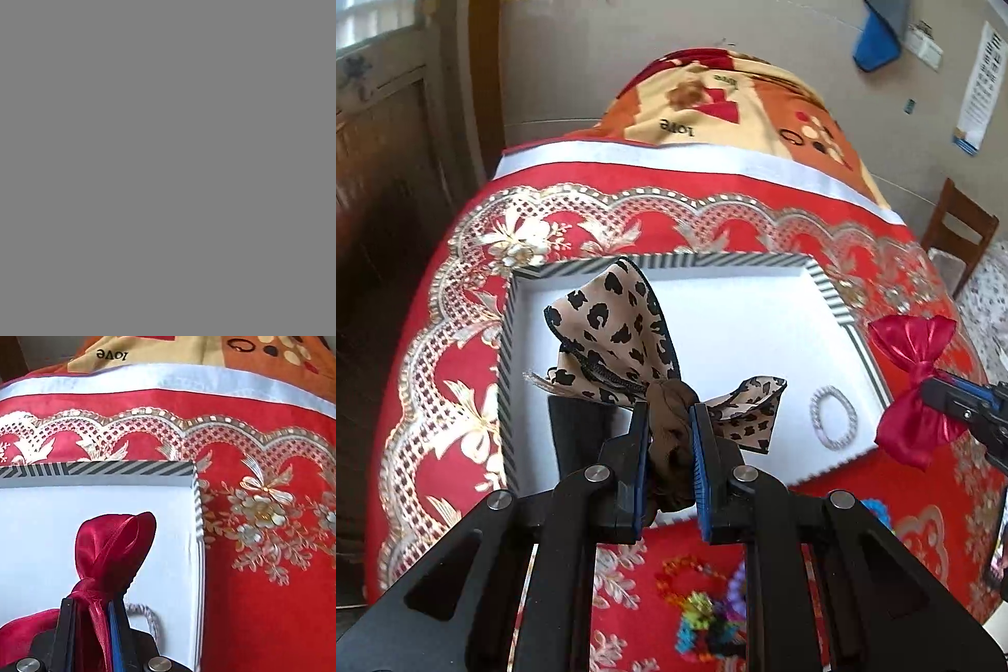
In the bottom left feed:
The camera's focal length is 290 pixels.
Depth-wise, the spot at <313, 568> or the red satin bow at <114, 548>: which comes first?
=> the red satin bow at <114, 548>
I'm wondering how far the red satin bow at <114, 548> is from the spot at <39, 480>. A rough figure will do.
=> about 25 cm
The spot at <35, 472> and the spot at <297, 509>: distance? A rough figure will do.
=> about 31 cm
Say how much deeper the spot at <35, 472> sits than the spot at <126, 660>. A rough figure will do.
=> about 25 cm
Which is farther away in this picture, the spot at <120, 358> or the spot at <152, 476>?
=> the spot at <120, 358>
